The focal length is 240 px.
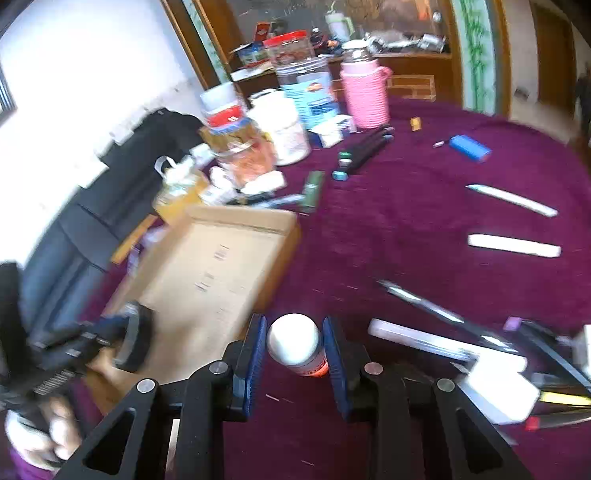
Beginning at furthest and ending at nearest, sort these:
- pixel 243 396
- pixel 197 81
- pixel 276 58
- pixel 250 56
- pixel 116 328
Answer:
pixel 197 81
pixel 250 56
pixel 276 58
pixel 116 328
pixel 243 396

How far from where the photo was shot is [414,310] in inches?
7.57

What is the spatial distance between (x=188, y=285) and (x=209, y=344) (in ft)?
0.317

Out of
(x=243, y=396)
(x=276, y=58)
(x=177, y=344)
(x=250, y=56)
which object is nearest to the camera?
(x=243, y=396)

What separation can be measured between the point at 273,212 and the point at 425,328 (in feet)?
0.655

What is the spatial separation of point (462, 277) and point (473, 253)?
3.6 cm

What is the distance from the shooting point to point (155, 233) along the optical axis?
0.396 metres

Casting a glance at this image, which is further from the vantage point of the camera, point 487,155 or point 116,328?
point 487,155

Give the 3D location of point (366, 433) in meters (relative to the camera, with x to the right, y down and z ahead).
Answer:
(0.055, 0.144, 0.135)

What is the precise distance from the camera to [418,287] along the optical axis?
0.205 meters

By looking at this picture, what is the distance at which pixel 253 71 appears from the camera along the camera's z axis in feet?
3.692

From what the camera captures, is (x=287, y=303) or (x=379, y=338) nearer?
(x=379, y=338)

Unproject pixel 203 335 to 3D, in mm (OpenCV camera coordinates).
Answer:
(-99, 101, 233)

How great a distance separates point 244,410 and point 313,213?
272 millimetres

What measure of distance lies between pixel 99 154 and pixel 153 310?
1.366m

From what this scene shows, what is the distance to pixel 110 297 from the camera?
1.091ft

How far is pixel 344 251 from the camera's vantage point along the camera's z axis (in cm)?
25.9

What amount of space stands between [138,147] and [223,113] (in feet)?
3.633

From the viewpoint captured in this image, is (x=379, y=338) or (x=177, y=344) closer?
(x=379, y=338)

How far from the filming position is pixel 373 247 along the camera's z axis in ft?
0.826

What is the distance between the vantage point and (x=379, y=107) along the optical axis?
403 mm

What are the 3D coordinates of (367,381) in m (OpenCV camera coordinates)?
(0.023, 0.044, 0.065)

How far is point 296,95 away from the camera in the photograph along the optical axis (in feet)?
1.315
